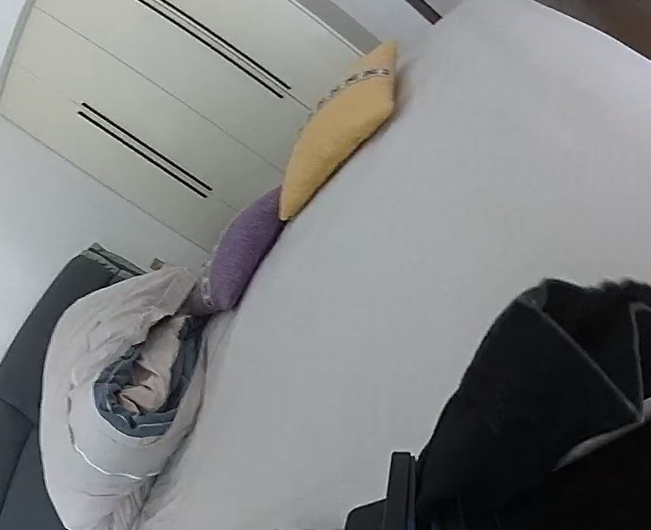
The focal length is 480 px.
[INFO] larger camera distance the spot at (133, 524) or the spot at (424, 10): The spot at (424, 10).
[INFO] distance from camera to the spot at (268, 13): 223cm.
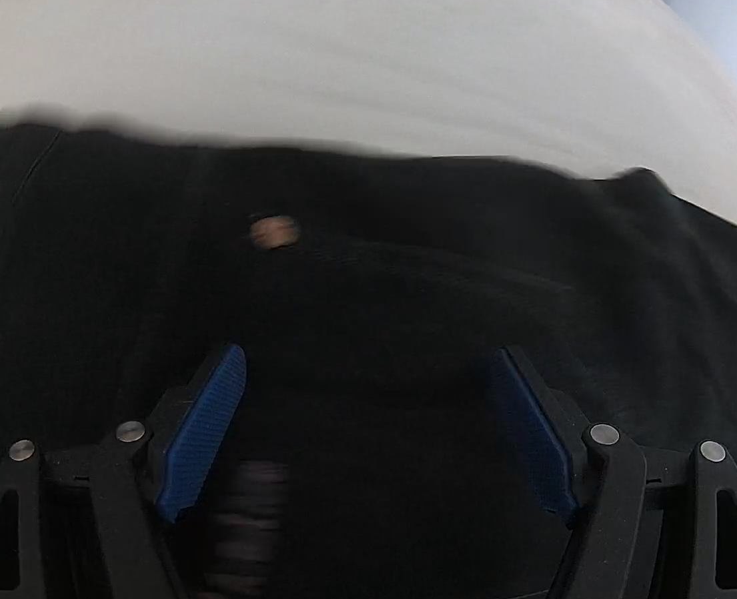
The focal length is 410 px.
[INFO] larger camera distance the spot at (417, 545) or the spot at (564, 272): The spot at (564, 272).
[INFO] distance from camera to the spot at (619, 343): 14cm.
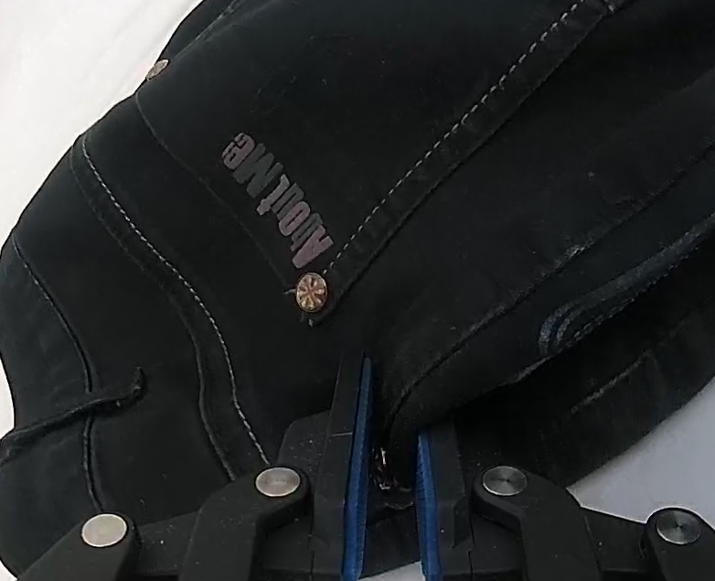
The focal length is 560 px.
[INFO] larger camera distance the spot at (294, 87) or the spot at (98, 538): The spot at (294, 87).
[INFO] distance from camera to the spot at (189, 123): 17cm.
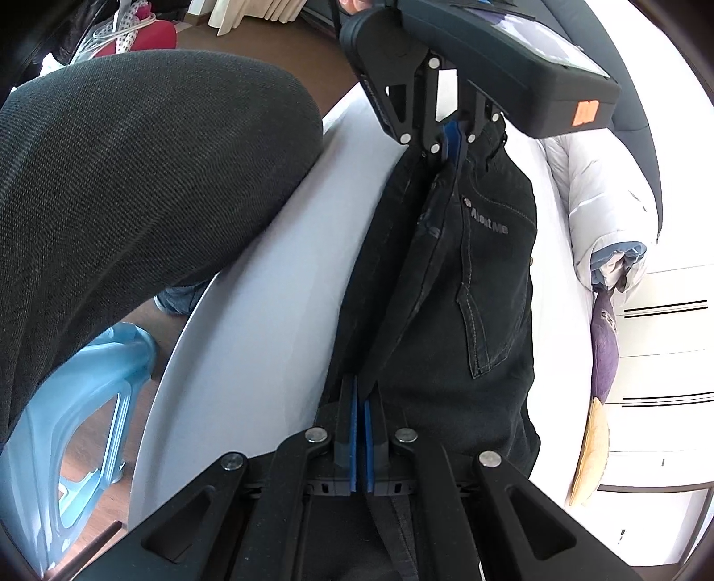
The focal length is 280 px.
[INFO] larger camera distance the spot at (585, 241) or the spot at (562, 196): The spot at (562, 196).
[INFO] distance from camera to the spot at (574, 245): 51cm.
